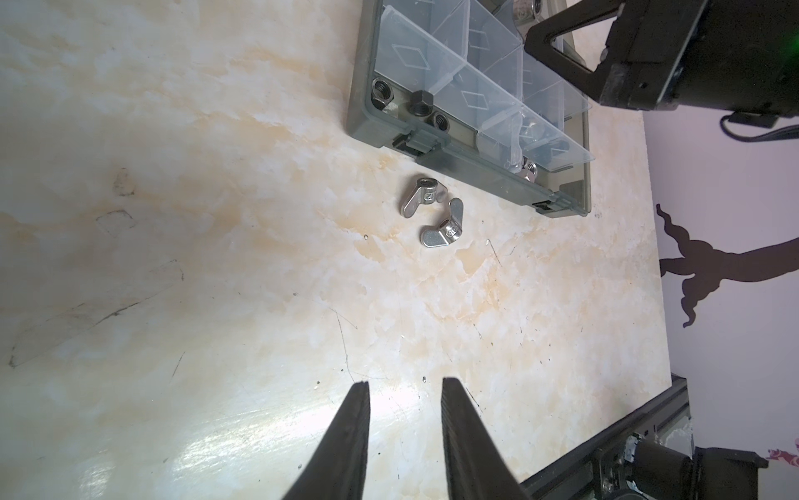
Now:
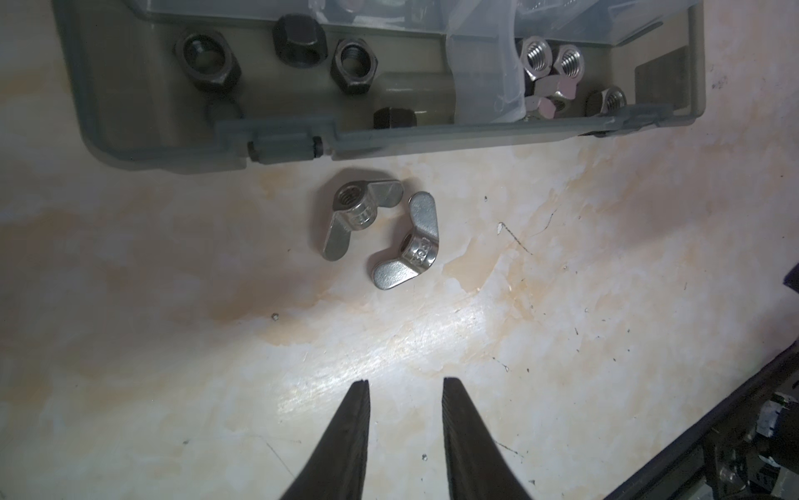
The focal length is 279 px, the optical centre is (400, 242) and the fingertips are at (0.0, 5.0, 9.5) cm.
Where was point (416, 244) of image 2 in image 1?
[450, 225]
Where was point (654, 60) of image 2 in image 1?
[568, 183]
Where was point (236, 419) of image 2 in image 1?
[327, 293]
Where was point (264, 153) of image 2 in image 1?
[414, 138]
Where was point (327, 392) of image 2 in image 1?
[380, 300]
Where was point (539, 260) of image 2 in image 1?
[505, 272]
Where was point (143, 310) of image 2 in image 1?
[303, 199]
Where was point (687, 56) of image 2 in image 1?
[583, 184]
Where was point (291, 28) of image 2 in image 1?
[424, 95]
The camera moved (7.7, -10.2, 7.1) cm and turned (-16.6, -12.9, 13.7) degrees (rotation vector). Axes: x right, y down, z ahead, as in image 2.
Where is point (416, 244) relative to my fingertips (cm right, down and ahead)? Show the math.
Match in image 1: (450, 225)
Lens distortion: small
With the camera's turn undone = (450, 225) rotated by (16.6, 12.9, -13.7) degrees = (508, 114)
Disparity in y = 114 − 244 = -130 px
Pixels from centre = 114 − 242 = -128 px
Depth = (focal length × move down − pixels from centre × move ahead) / disparity = (279 × (-10.2) − (-128) × 7.1) / (-130) = (-2845.8 − (-908.8)) / (-130) = -1937 / (-130) = 14.9 cm
Right of the camera = (x − centre x) × depth / focal length = (416 − 400) × 14.9 / 279 = 0.9 cm
Down from the camera = (y − centre y) × depth / focal length = (244 − 242) × 14.9 / 279 = 0.1 cm
From the fingertips = (right, down, depth) − fingertips = (0.9, 0.1, 14.9) − (0.0, 5.0, 9.5) = (0.9, -4.9, 5.4) cm
Would closing now pinch that exact spot? no
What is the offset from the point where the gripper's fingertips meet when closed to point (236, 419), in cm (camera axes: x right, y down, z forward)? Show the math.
Match in image 1: (327, 293)
Lens distortion: small
With the camera's turn undone = (327, 293) rotated by (16.6, 12.9, -13.7) degrees = (396, 219)
Disparity in y = 219 − 419 = -200 px
Pixels from centre = 219 − 242 = -23 px
Depth = (focal length × move down − pixels from centre × move ahead) / disparity = (279 × (-10.2) − (-23) × 7.1) / (-200) = (-2845.8 − (-163.3)) / (-200) = -2682.5 / (-200) = 13.4 cm
Right of the camera ≈ -7.9 cm
Down from the camera ≈ 8.0 cm
From the fingertips = (right, down, depth) − fingertips = (-7.9, 8.0, 13.4) − (0.0, 5.0, 9.5) = (-7.9, 3.0, 3.9) cm
Would closing now pinch that exact spot? no
